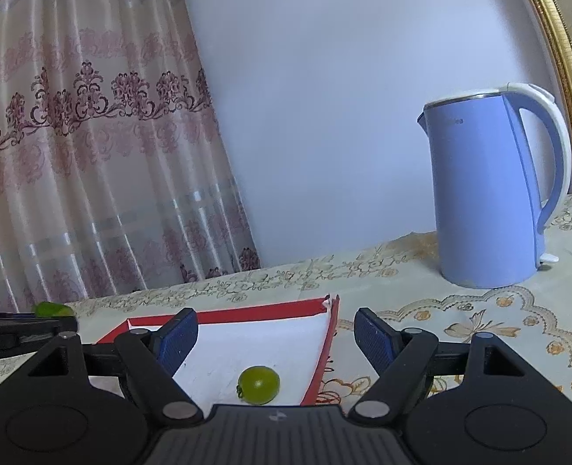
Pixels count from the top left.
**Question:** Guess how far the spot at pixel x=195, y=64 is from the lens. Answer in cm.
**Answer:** 123.0

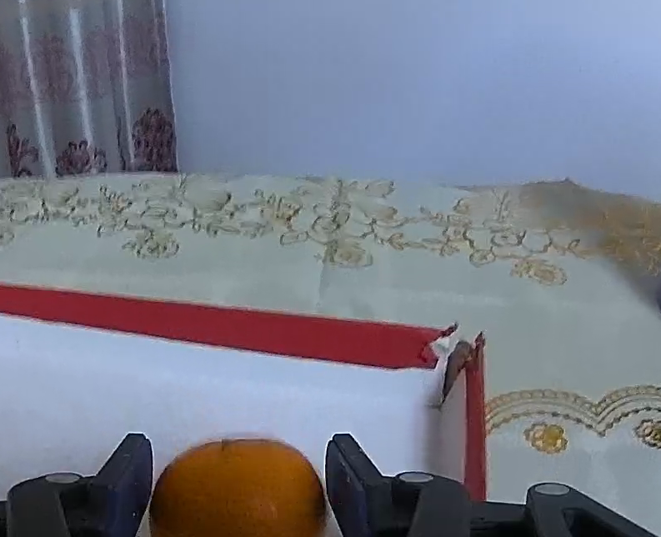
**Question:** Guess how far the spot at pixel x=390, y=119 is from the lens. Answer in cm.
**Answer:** 99.1

